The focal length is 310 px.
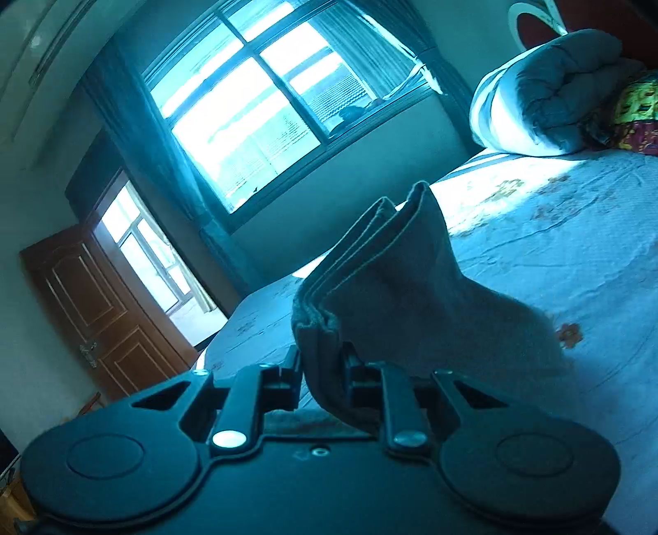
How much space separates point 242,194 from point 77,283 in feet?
5.009

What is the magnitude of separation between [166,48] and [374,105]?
5.136ft

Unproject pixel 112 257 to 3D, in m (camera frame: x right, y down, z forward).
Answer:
(-1.881, -0.210, 2.261)

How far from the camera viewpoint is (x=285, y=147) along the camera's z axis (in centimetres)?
184.7

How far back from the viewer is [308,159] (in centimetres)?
174.0

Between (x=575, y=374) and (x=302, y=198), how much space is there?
1733 millimetres

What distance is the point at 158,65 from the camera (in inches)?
62.86

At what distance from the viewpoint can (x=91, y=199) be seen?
6.657 ft

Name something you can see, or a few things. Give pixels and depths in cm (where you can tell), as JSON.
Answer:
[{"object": "rolled duvet", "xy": [543, 95], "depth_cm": 47.8}, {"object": "window", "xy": [255, 111]}, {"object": "pants", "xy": [395, 288]}, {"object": "colourful pillow", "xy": [633, 111]}]

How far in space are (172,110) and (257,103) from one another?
2.166ft

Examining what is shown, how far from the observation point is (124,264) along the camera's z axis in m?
2.358

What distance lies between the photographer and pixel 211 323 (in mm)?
3953

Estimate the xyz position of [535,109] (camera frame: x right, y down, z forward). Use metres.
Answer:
(0.491, -0.396, 0.495)

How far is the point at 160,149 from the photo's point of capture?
1.670 metres

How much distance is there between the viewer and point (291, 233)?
6.083 ft

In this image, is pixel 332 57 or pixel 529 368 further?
pixel 332 57

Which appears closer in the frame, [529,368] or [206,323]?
[529,368]

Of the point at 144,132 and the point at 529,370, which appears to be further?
the point at 144,132
